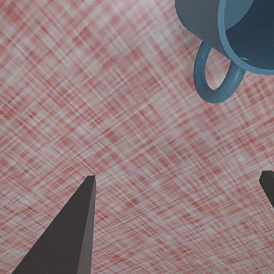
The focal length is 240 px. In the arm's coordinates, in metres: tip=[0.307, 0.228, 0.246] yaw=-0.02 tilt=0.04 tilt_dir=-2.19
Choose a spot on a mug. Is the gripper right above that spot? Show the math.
Mug: at (247, 36)
Going straight down, the gripper lands at: (149, 78)
Offset right in the picture ≈ 0.069 m
Offset up in the picture ≈ 0.046 m
Picture right, in the arm's axes = (cos(yaw), sin(yaw)) = (cos(-0.02), sin(-0.02)) = (1.000, -0.020)
Picture up, in the arm's axes = (-sin(yaw), cos(yaw)) = (0.020, 1.000)
Move = offset right * picture right + offset up * picture up = 0.069 * (1.000, -0.020) + 0.046 * (0.020, 1.000) = (0.070, 0.045) m
Target = tip + move = (0.307, 0.228) + (0.070, 0.045) = (0.377, 0.273) m
Length of the move = sqrt(0.070^2 + 0.045^2) = 0.083 m
Lined up (within 0.02 m)? 0.083 >= 0.02, so no
